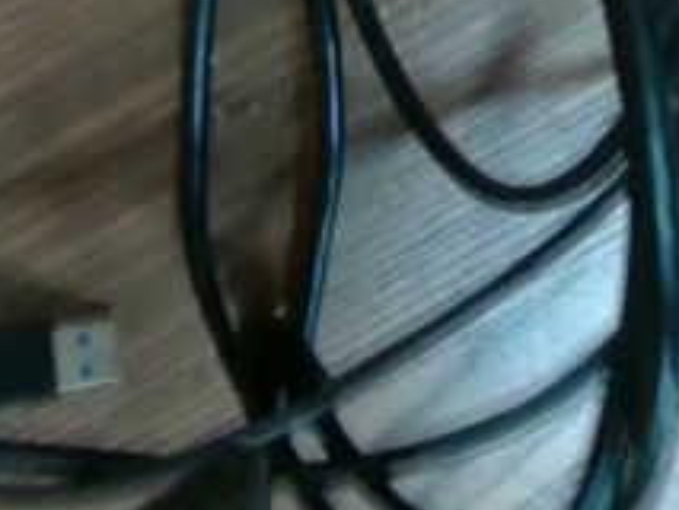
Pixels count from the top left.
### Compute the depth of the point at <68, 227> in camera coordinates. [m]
0.217 m

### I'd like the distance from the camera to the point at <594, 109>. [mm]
203 mm

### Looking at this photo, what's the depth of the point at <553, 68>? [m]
0.200 m

